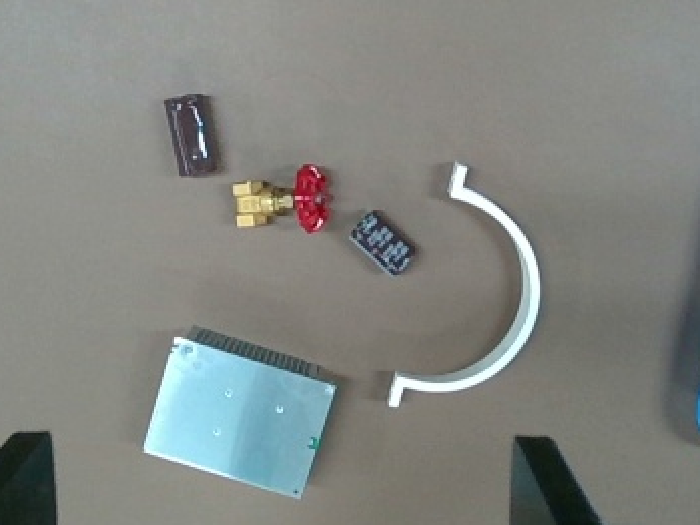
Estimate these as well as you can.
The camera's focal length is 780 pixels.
Estimate the camera's range to pixel (x=191, y=295). A rough figure will do. Tell me briefly.

Pixel (x=191, y=295) appears at a camera distance of 64 cm.

How far is pixel (x=556, y=399) located from pixel (x=191, y=295)? A rough figure will do. Tell me briefly.

The segment joining pixel (x=556, y=399) and pixel (x=191, y=295) has a length of 31 cm.

What's the range from the camera to pixel (x=674, y=143)? A rough figure will do. Tell me briefly.

Pixel (x=674, y=143) is at a depth of 61 cm.

How far back from the lens is pixel (x=352, y=441)? A rough figure will do. Tell me briefly.

Relative to the camera, pixel (x=352, y=441) sits at a depth of 66 cm.

Please tell me the depth of pixel (x=556, y=399) as seen from the camera. A rough figure will do. Tell me briefly.

Seen from the camera, pixel (x=556, y=399) lies at a depth of 65 cm.

